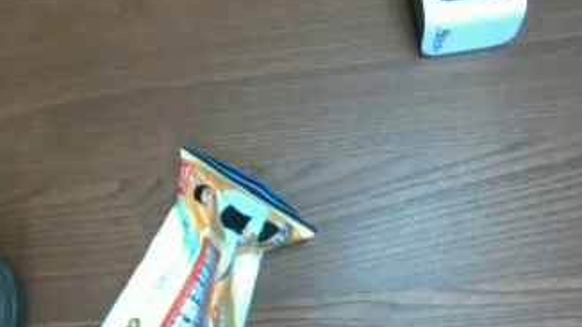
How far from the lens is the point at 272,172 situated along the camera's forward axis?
53.5cm

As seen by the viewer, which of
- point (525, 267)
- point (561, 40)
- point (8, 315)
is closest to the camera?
point (8, 315)

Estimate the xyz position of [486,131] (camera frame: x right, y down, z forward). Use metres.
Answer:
(0.178, -0.030, 0.533)

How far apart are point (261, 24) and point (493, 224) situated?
0.945 feet

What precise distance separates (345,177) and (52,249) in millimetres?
276

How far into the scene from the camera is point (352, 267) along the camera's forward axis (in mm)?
510

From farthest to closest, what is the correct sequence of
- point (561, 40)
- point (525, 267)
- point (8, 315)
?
point (561, 40) > point (525, 267) > point (8, 315)

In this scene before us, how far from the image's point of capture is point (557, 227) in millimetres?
508

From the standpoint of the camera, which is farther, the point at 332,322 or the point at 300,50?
the point at 300,50

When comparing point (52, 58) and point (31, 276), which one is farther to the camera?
point (52, 58)

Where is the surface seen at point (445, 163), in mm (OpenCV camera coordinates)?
(139, -1, 528)

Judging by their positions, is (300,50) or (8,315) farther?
(300,50)

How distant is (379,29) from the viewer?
1.854ft

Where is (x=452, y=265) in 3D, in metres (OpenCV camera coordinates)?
(0.138, 0.087, 0.505)

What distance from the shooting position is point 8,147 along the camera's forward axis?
55.6 cm

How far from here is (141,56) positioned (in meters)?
0.573

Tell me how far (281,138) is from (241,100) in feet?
0.177

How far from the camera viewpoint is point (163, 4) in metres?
0.587

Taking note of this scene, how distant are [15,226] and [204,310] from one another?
0.207 m

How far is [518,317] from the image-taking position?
0.492 m

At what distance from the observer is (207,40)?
573mm

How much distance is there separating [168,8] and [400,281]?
35.0 cm

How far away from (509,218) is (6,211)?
18.10 inches
